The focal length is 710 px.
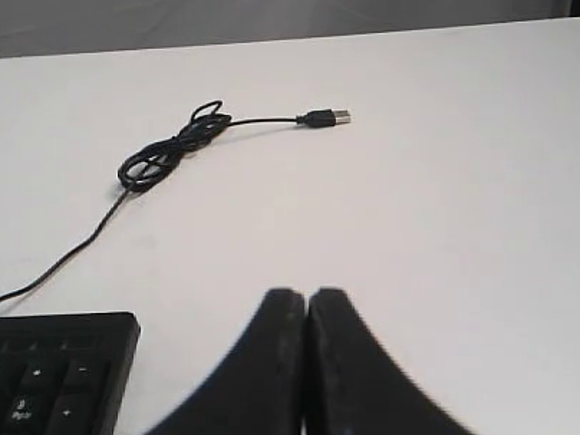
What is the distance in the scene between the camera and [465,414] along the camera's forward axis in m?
0.327

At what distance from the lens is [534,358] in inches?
13.77

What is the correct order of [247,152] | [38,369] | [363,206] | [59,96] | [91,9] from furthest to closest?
[91,9] → [59,96] → [247,152] → [363,206] → [38,369]

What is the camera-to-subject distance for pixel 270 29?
3.748 ft

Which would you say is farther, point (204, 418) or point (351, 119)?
point (351, 119)

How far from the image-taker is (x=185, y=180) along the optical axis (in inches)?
19.49

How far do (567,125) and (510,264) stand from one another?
6.77 inches

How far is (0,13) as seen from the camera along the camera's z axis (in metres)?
1.081

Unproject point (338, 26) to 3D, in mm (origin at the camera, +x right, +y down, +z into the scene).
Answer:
(79, -315, 1152)

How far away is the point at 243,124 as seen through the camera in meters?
0.555

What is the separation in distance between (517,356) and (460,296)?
0.047 metres

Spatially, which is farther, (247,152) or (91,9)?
(91,9)

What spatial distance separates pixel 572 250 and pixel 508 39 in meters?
0.311

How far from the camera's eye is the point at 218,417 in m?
0.076

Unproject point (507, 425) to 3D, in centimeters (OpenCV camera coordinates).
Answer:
(9.6, 9.2, 32.1)

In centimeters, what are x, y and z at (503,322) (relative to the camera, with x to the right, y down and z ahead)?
(11.0, 5.4, 37.0)

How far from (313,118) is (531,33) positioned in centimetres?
26.2

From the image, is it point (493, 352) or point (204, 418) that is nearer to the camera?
point (204, 418)

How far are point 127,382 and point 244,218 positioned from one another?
0.140 m

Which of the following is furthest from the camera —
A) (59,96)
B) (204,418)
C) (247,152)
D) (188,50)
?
(188,50)

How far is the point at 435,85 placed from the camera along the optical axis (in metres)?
0.590

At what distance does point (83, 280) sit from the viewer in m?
0.415

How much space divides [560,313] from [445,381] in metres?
0.078
